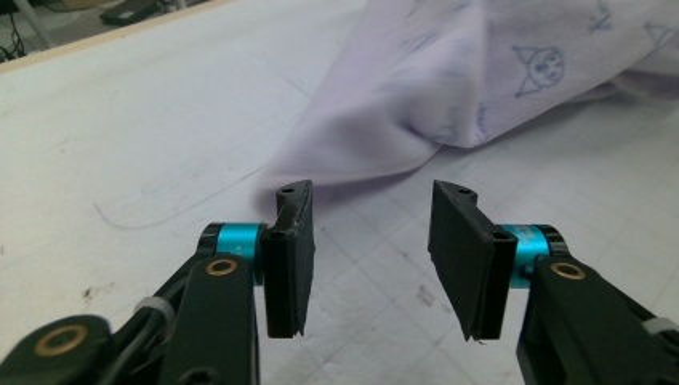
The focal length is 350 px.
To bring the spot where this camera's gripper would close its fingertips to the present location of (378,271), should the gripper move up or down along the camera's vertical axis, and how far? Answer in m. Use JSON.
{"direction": "down", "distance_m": 0.029}

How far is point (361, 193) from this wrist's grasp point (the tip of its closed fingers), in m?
0.071

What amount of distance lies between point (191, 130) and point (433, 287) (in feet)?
0.567

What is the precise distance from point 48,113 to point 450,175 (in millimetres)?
271

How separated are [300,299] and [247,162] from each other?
0.434 feet

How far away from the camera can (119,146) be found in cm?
21.3

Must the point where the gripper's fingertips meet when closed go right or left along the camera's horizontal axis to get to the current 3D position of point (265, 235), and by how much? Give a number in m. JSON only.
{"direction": "left", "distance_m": 0.027}

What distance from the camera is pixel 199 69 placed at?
271 mm

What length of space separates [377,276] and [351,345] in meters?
0.031

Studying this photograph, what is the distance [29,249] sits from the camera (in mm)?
165

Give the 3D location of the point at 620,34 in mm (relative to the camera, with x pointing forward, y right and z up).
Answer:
(178, 146, 81)

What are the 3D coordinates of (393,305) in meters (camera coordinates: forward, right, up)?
(0.143, 0.023, -0.047)

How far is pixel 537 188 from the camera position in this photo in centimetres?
18.3

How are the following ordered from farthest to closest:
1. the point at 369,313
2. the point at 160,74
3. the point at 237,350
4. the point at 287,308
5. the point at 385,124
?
the point at 160,74 > the point at 385,124 > the point at 369,313 > the point at 287,308 > the point at 237,350

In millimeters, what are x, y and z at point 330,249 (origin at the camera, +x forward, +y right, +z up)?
(161, -4, -27)

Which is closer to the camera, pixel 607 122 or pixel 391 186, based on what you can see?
pixel 391 186

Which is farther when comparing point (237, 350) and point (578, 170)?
point (578, 170)

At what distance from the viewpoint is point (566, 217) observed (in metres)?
0.170

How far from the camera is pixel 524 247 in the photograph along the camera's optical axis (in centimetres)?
7.6

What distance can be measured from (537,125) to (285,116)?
0.160 meters

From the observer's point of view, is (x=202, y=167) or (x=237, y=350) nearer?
(x=237, y=350)

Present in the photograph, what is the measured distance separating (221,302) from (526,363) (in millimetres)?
62

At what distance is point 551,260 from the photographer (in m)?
0.071

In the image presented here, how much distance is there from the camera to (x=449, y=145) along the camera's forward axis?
0.192m

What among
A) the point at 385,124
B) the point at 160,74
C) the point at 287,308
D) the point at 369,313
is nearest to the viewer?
the point at 287,308

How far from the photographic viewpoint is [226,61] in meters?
0.277

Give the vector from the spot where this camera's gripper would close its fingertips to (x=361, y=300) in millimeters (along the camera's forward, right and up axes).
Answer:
(32, -1, -39)
